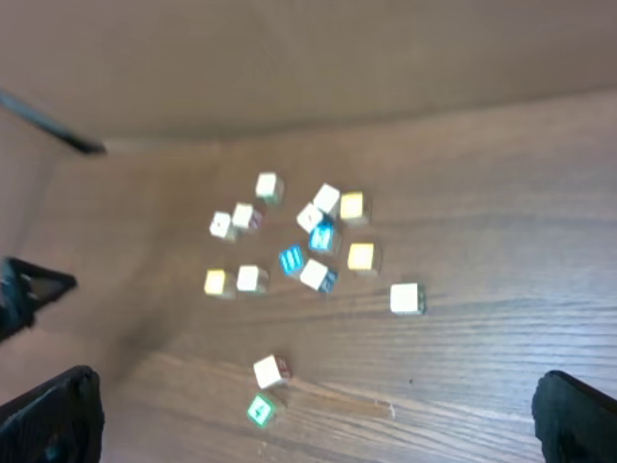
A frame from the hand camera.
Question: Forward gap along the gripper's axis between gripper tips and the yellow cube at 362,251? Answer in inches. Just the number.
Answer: 16.0

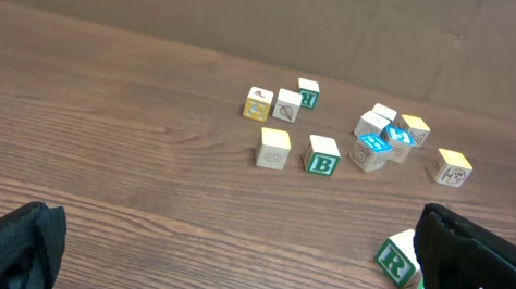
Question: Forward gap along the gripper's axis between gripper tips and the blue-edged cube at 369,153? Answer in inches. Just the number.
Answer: 10.5

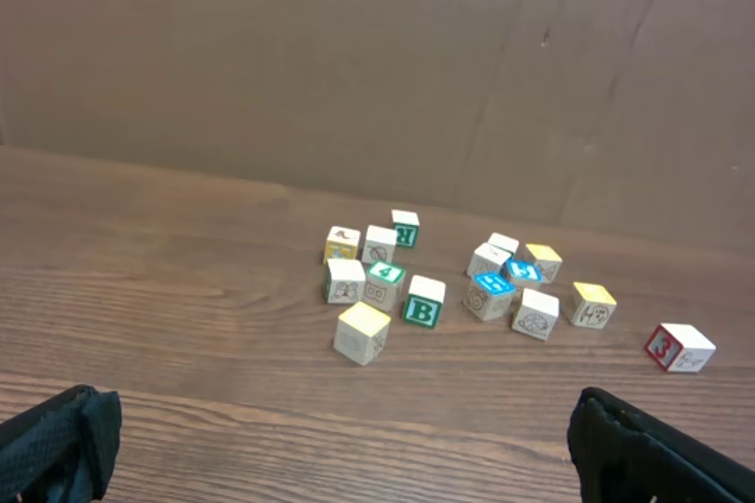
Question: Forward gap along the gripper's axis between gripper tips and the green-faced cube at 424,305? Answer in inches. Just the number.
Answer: 10.0

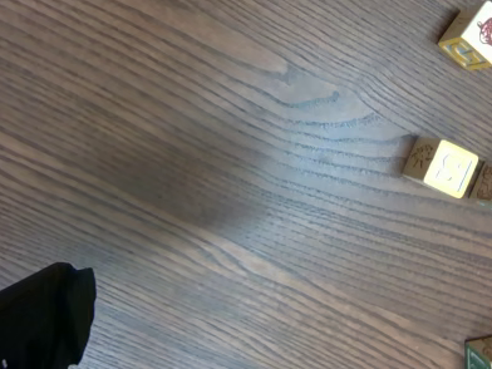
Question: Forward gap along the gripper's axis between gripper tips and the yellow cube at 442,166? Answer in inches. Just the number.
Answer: 6.2

